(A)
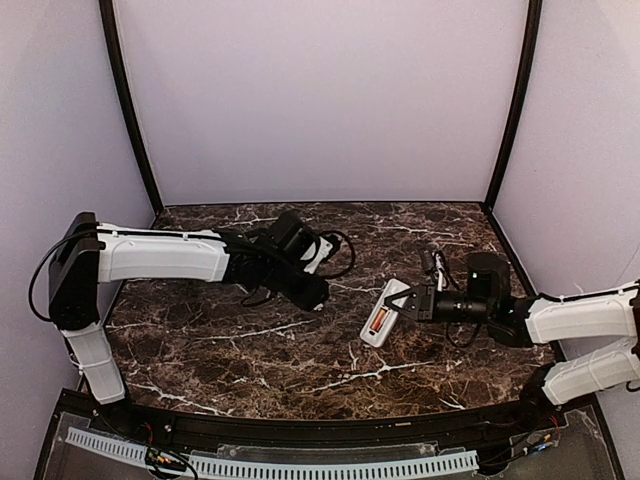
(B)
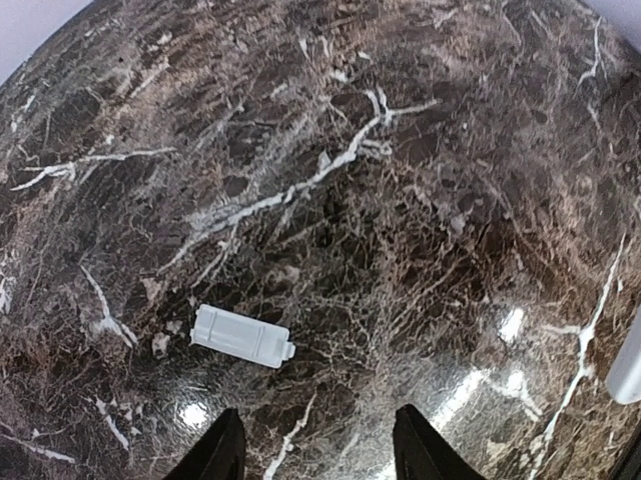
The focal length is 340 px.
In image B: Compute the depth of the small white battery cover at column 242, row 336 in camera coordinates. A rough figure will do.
roughly 19 cm
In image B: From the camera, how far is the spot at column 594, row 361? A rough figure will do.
roughly 18 cm
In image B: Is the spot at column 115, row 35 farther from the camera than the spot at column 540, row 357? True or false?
true
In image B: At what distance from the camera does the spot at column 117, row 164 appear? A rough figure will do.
roughly 22 cm
